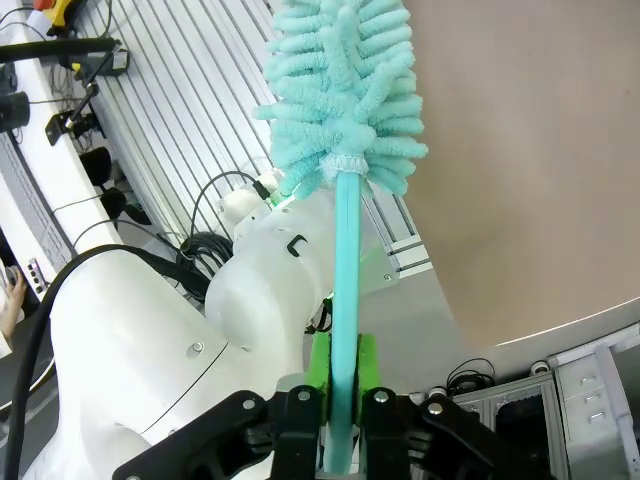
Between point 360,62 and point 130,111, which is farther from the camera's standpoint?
point 130,111

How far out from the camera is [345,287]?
0.133 meters

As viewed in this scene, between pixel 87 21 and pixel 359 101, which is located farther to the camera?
pixel 87 21

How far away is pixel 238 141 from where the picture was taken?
1.826 feet

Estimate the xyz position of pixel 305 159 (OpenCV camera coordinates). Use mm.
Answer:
(-3, -36, 142)

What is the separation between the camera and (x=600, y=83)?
22.1 centimetres

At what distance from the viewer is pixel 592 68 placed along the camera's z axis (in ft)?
0.719

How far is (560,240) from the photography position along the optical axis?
0.302 metres

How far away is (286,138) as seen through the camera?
0.139m

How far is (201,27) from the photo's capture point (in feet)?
1.578

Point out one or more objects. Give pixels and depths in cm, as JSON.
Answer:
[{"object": "duster", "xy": [340, 90], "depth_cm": 13.2}]

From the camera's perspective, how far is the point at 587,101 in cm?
23.5

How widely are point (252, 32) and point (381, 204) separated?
0.310 metres

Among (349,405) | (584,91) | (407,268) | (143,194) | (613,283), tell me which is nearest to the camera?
(349,405)

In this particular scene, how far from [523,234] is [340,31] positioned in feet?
0.921

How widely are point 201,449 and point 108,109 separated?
762mm

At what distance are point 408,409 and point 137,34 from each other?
707 millimetres

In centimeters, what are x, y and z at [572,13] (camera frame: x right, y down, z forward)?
(22.3, -20.3, 20.4)
